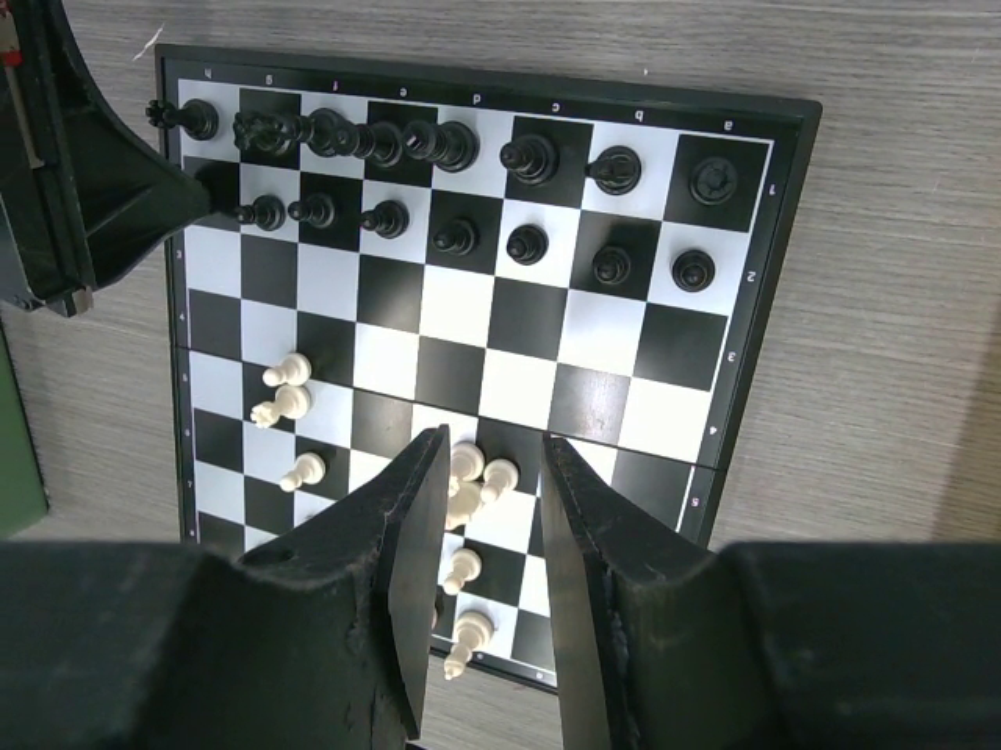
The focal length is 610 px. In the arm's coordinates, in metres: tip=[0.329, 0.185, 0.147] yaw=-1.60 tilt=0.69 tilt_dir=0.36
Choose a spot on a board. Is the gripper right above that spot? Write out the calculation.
Board: pixel (485, 344)
Going straight down, the gripper lands at: (580, 354)
Gap right in the picture ≈ -0.041 m
Gap up in the picture ≈ 0.002 m
Picture right, in the arm's axes = (cos(yaw), sin(yaw)) = (cos(-1.60), sin(-1.60)) = (-0.029, -1.000)
Picture up, in the arm's axes = (-sin(yaw), cos(yaw)) = (1.000, -0.029)
Move = gap right · picture right + gap up · picture up = -0.041 · (-0.029, -1.000) + 0.002 · (1.000, -0.029) = (0.003, 0.041) m
Goal = tip + move = (0.329, 0.185) + (0.003, 0.041) = (0.332, 0.226) m
Distance to move = √(0.003² + 0.041²) = 0.041 m
Lined up (within 0.02 m)? 0.041 ≥ 0.02, so no
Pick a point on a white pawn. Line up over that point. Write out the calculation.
White pawn: pixel (474, 628)
Going straight down, the gripper lands at: (580, 354)
Gap right in the picture ≈ -0.047 m
Gap up in the picture ≈ -0.141 m
Picture right, in the arm's axes = (cos(yaw), sin(yaw)) = (cos(-1.60), sin(-1.60)) = (-0.029, -1.000)
Picture up, in the arm's axes = (-sin(yaw), cos(yaw)) = (1.000, -0.029)
Move = gap right · picture right + gap up · picture up = -0.047 · (-0.029, -1.000) + (-0.141) · (1.000, -0.029) = (-0.140, 0.051) m
Goal = tip + move = (0.329, 0.185) + (-0.140, 0.051) = (0.189, 0.236) m
Distance to move = √((-0.140)² + 0.051²) = 0.149 m
Lined up to begin with (within 0.02 m)? 0.149 ≥ 0.02, so no
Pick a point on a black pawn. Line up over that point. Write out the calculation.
Black pawn: pixel (526, 242)
Going straight down, the gripper lands at: (580, 354)
Gap right in the picture ≈ -0.021 m
Gap up in the picture ≈ 0.045 m
Picture right, in the arm's axes = (cos(yaw), sin(yaw)) = (cos(-1.60), sin(-1.60)) = (-0.029, -1.000)
Picture up, in the arm's axes = (-sin(yaw), cos(yaw)) = (1.000, -0.029)
Move = gap right · picture right + gap up · picture up = -0.021 · (-0.029, -1.000) + 0.045 · (1.000, -0.029) = (0.046, 0.020) m
Goal = tip + move = (0.329, 0.185) + (0.046, 0.020) = (0.375, 0.205) m
Distance to move = √(0.046² + 0.020²) = 0.050 m
Lined up to begin with (within 0.02 m)? 0.050 ≥ 0.02, so no
